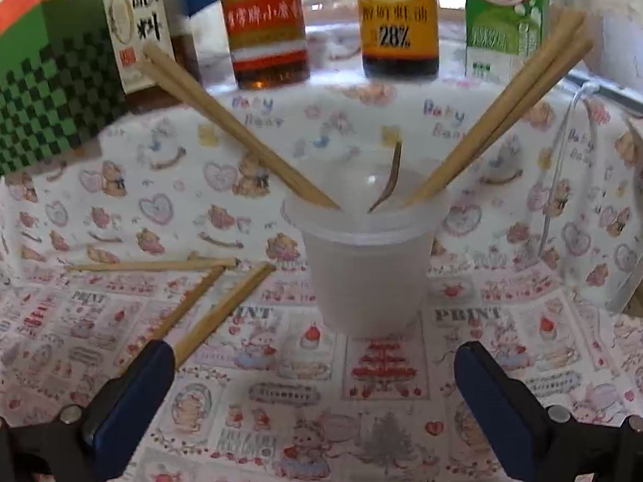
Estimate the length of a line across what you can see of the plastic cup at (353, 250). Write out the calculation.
True size ~ 12.9 cm
Edges: (333, 329), (380, 151)
Size in pixels = sqrt((380 - 333)**2 + (329 - 151)**2) = 184 px
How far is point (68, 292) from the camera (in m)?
0.287
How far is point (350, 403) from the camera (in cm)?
18.0
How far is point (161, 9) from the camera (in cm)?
18.7
